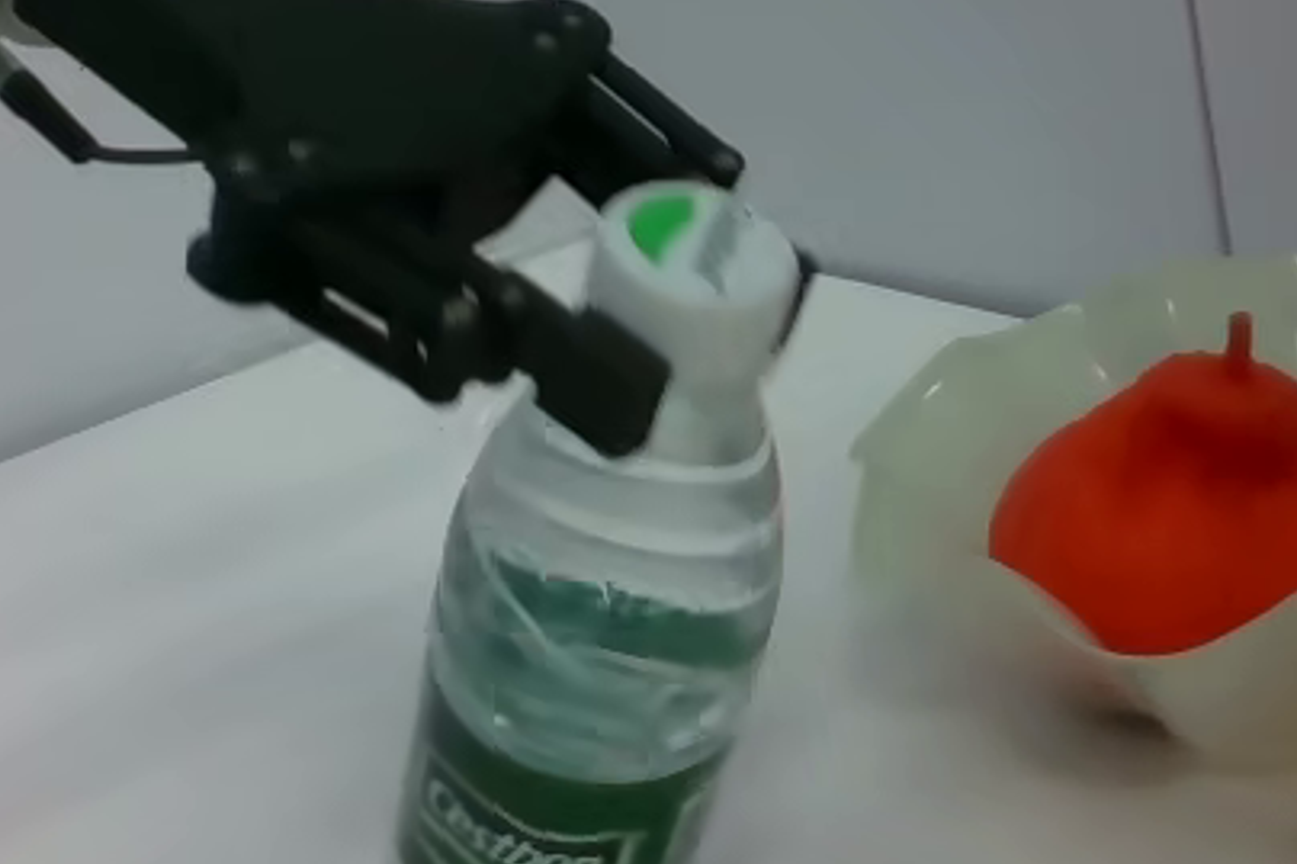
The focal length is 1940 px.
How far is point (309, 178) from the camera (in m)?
0.301
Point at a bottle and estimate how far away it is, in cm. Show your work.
Pixel: (608, 582)
Edges: (440, 580), (764, 644)
Size in the image = sqrt((764 - 440)^2 + (644 - 580)^2) = 330 px
Actual size: about 5.7 cm
Depth = focal length * actual size / size in the image = 1940 * 5.7 / 330 = 33.5 cm
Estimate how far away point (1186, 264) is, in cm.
54.7
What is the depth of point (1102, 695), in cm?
42.1
